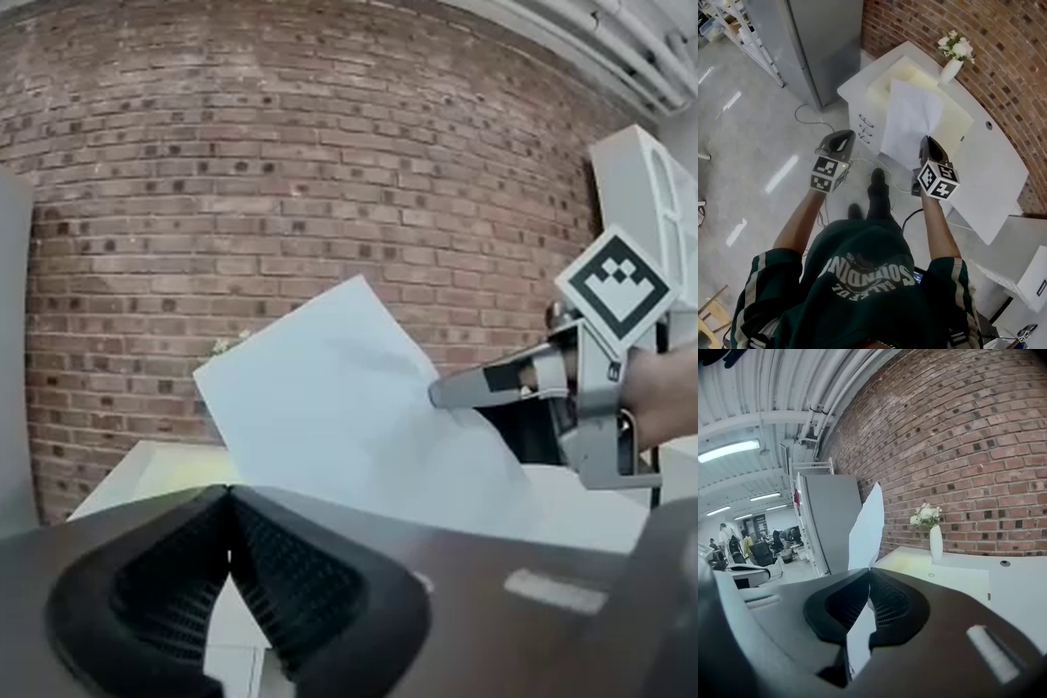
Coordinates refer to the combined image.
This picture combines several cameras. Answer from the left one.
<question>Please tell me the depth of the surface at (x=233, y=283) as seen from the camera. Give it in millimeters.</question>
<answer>825 millimeters.</answer>
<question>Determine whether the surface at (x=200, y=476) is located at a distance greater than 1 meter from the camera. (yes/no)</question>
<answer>No.</answer>
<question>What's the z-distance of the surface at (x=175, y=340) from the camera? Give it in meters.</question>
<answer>0.781 meters.</answer>
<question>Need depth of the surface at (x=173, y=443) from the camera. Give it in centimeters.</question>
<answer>80.0 centimeters.</answer>
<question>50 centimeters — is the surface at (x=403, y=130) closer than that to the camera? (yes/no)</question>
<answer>No.</answer>
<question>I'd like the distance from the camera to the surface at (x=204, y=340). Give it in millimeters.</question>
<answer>810 millimeters.</answer>
